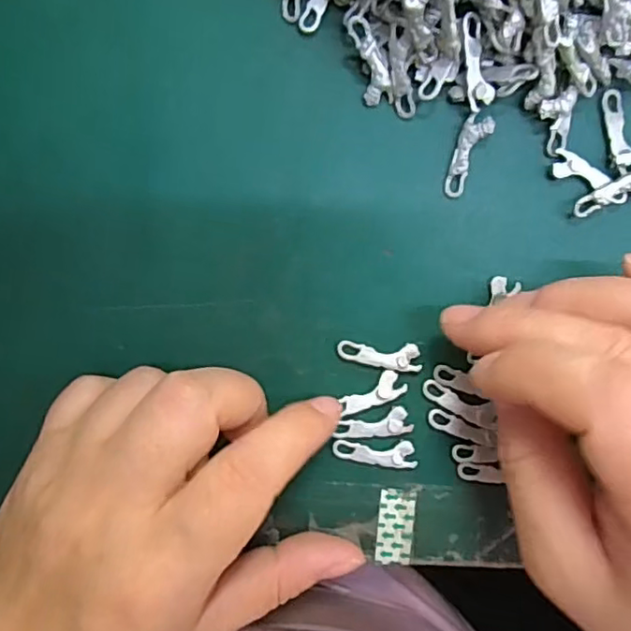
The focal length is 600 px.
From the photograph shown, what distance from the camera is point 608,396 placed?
13.1cm

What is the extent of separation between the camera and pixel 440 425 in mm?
209

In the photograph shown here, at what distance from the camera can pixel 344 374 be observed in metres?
0.209

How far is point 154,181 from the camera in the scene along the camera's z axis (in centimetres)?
20.4

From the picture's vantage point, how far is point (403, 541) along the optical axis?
0.706 ft

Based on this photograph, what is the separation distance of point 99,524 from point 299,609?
0.131m

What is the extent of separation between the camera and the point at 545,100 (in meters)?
0.195

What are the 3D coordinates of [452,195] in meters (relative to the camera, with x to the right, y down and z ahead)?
(0.046, -0.041, 0.204)

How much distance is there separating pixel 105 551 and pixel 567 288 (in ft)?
0.480

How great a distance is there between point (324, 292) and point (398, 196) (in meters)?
0.042

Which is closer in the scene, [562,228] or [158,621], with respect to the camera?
[158,621]

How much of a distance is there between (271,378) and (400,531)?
0.072 metres

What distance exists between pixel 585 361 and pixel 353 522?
11.1 centimetres

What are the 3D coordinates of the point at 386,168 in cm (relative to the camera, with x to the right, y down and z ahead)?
(2.4, -5.0, 20.5)

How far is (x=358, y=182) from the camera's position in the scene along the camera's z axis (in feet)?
0.673

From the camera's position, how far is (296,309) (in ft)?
0.682

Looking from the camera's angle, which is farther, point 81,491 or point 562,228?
point 562,228

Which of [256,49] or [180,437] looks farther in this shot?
[256,49]

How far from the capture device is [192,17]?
0.201m

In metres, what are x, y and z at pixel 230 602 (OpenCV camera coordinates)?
(-0.027, 0.091, 0.191)

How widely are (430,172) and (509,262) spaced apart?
0.041 meters
